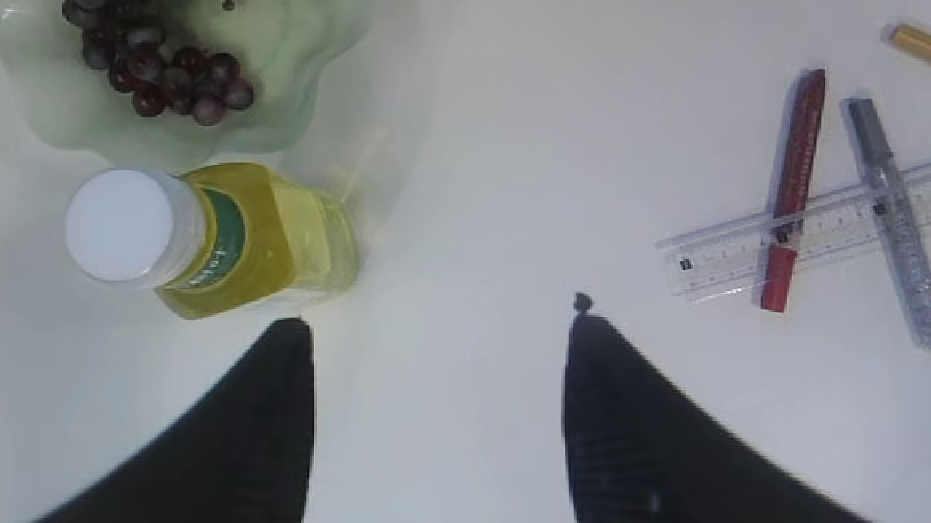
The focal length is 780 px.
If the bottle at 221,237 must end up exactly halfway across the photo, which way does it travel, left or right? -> right
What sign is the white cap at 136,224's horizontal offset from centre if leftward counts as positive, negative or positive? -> positive
